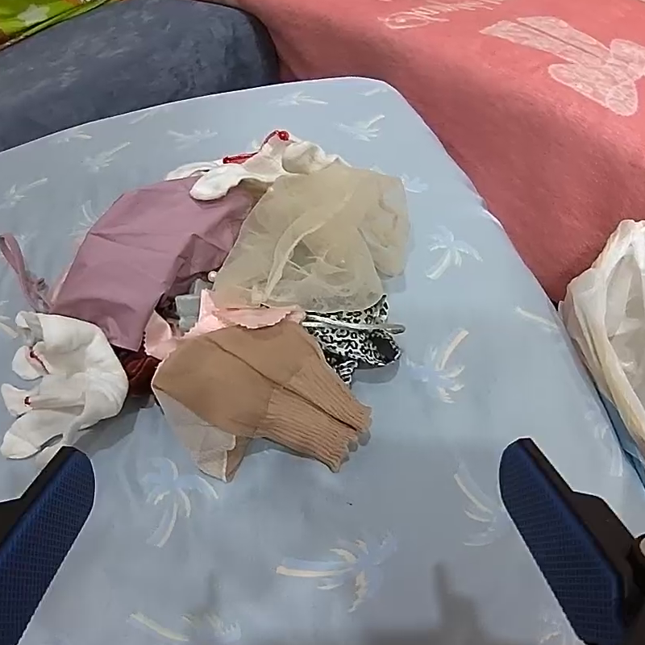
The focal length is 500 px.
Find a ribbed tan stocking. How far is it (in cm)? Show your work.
Pixel: (262, 393)
Edge pixels: (179, 340), (367, 429)
Apparent size = √((367 − 179)² + (429 − 340)²) = 208 px
True size ≈ 10.5 cm
Depth = focal length × true size / apparent size = 500 × 10.5 / 208 = 25.2 cm
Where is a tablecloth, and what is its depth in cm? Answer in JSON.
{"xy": [254, 591], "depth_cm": 21.1}
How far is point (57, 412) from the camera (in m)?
0.254
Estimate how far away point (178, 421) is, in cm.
23.8
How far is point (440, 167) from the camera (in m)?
0.405
